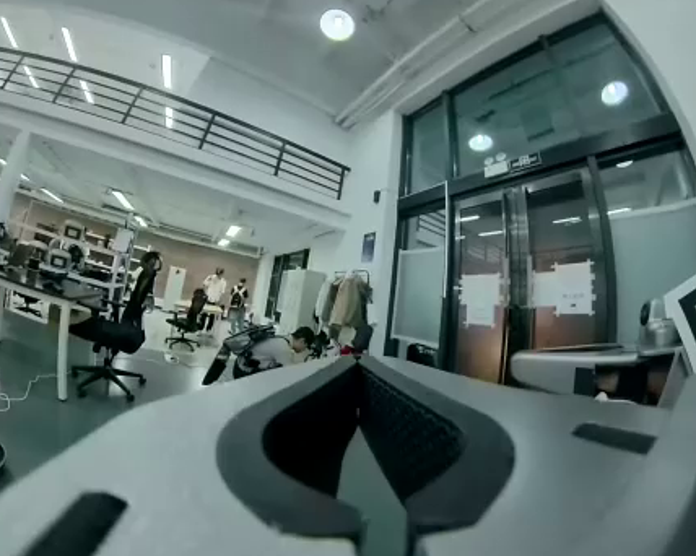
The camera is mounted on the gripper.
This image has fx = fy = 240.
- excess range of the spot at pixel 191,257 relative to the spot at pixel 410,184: 322 centimeters
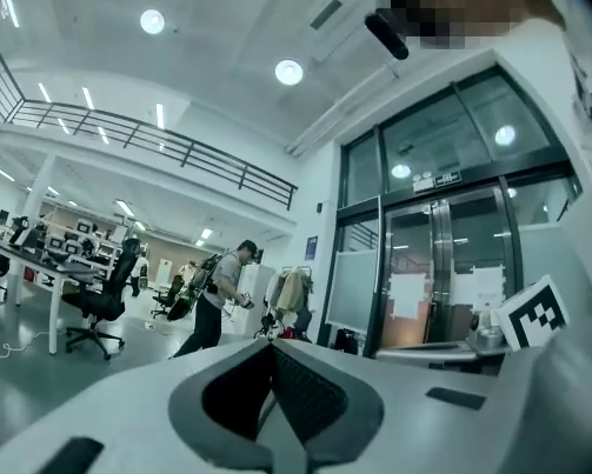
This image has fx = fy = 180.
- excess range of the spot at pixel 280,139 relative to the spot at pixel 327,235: 141 centimeters
